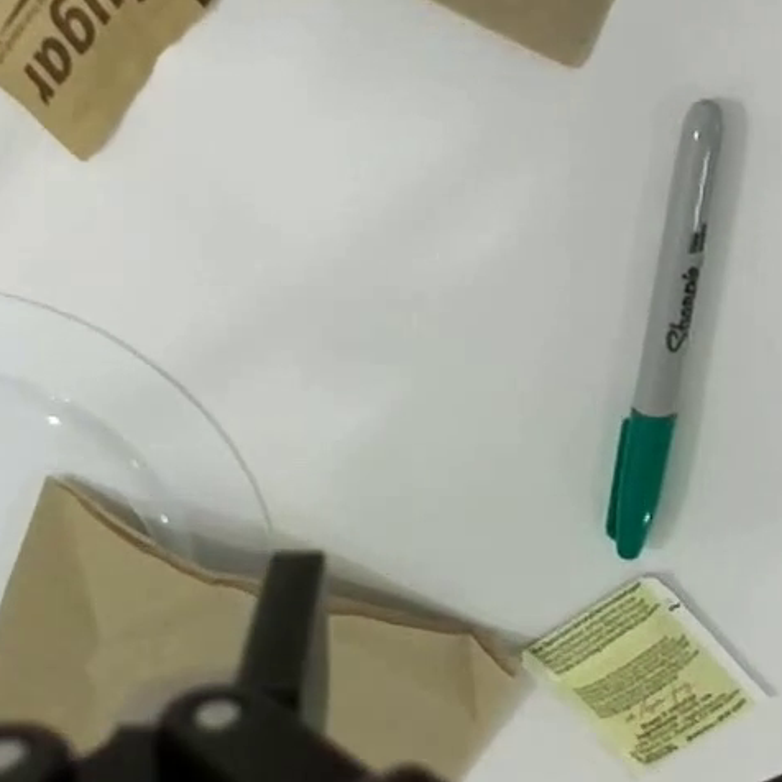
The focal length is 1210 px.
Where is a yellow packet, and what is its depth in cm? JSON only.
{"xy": [646, 674], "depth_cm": 39.4}
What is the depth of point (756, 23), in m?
0.297
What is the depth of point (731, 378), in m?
0.345
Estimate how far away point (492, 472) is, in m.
0.364
